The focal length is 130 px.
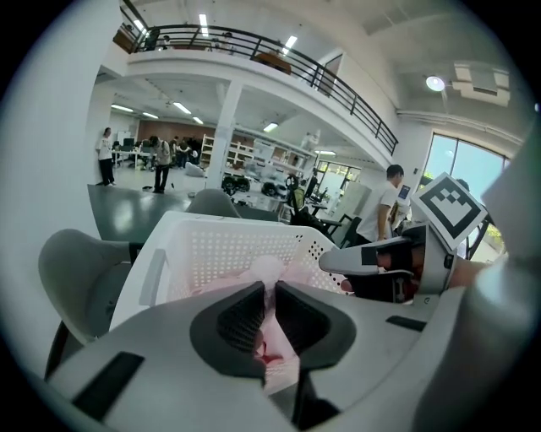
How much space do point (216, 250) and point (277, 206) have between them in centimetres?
287.1

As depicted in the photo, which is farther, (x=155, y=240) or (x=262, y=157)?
(x=262, y=157)

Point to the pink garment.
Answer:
(270,279)

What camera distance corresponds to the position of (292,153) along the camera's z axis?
100.95 inches

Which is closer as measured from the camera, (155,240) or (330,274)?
(330,274)

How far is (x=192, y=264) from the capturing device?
260mm

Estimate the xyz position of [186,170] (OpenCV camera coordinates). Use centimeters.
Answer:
(-322.7, -182.5, 439.7)

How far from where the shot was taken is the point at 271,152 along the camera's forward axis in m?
2.333

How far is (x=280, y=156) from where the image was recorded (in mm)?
2519

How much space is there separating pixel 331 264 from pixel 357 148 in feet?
13.436

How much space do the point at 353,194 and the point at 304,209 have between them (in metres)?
3.705

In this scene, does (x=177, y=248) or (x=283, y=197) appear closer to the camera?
(x=177, y=248)

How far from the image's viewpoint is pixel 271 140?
2.298 metres

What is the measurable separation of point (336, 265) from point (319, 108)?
3.071m

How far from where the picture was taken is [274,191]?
283.0 cm

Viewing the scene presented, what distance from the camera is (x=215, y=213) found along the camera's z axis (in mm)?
921

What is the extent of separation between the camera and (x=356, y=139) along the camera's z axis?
8.171 feet

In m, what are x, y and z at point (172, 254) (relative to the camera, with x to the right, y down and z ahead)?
(-0.149, 0.058, 0.167)

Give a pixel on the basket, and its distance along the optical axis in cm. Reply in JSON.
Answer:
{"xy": [212, 249], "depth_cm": 26.4}
